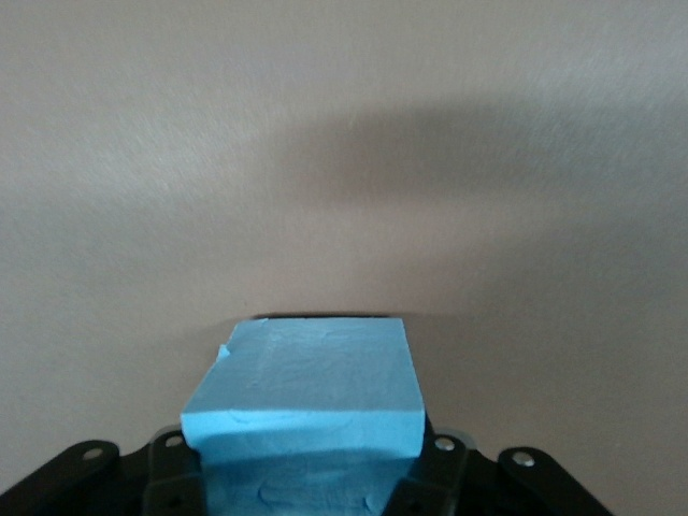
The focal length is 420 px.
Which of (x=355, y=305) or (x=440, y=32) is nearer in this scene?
(x=440, y=32)

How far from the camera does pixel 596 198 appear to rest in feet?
0.482

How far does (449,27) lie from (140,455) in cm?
16.0

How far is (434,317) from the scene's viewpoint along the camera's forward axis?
6.27 inches

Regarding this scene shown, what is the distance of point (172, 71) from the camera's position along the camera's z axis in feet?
0.458

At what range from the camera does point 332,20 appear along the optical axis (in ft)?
0.442

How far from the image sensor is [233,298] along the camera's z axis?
159 millimetres

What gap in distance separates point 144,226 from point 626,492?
0.225m

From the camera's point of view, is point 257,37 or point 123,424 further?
point 123,424

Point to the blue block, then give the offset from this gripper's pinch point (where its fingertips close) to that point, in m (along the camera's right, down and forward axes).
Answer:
[306,392], offset (-0.001, -0.027, -0.051)

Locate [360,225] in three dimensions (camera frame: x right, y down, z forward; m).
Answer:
(0.005, -0.014, 0.151)

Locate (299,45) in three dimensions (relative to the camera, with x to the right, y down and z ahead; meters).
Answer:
(-0.016, -0.072, 0.137)

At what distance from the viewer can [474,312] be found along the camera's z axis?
158 millimetres

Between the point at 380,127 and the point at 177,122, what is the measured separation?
0.229 ft

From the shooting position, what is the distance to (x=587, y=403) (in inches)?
6.58

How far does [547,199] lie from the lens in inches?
5.81

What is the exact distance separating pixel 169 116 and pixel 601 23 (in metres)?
0.146
